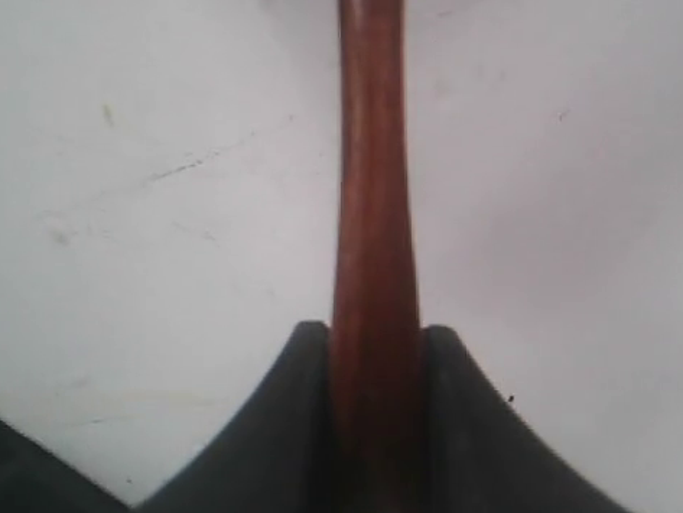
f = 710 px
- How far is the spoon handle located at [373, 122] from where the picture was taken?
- approximately 9.9 cm
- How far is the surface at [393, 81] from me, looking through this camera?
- approximately 10.0 cm
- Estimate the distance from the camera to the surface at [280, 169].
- approximately 21.8 cm
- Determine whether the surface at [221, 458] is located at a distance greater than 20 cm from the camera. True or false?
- false
